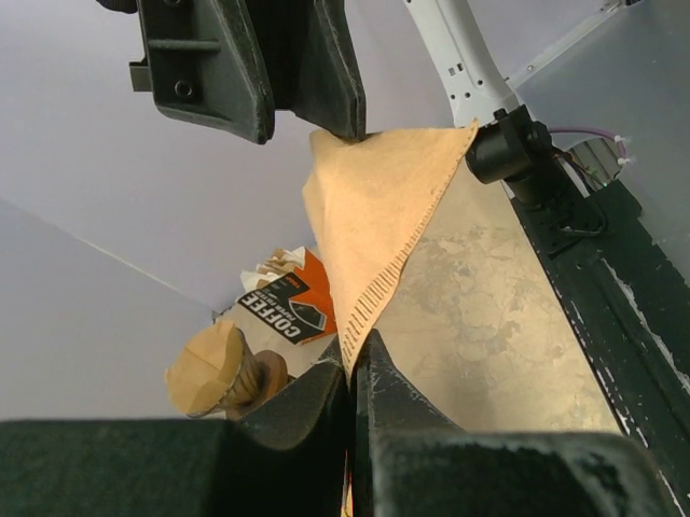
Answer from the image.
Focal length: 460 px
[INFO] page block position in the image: can't see any page block
